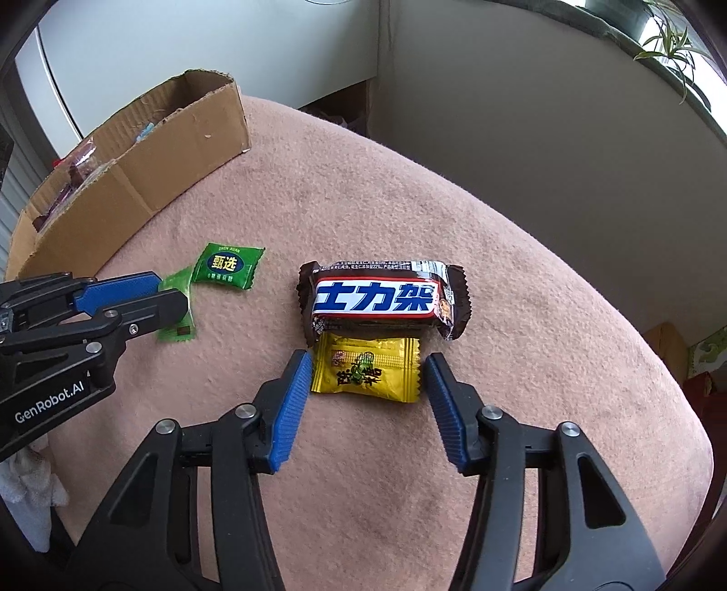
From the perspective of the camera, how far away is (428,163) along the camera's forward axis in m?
0.682

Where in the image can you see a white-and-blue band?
(382, 300)

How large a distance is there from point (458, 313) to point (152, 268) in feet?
0.610

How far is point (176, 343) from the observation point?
0.408 feet

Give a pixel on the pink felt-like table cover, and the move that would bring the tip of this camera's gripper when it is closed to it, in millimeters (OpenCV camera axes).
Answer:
(409, 191), offset (27, -97, 41)

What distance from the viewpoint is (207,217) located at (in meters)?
0.163

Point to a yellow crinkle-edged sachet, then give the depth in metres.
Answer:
(366,375), 0.111 metres

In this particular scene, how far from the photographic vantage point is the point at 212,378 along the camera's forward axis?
0.386ft

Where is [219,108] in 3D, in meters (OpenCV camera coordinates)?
(-0.102, -0.126, 0.148)

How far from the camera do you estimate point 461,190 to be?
0.579ft

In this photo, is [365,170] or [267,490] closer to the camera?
[267,490]

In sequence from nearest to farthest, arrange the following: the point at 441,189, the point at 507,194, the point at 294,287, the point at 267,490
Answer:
the point at 267,490, the point at 294,287, the point at 441,189, the point at 507,194

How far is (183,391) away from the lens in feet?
0.372

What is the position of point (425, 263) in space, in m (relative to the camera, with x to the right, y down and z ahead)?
(0.028, -0.011, 0.128)

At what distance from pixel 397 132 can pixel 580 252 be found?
0.562 m

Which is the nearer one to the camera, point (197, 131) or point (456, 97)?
point (197, 131)

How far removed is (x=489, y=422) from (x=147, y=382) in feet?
0.532

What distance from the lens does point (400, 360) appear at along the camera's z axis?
113 millimetres

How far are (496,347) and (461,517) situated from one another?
0.279 ft

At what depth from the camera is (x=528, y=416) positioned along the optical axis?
108 millimetres
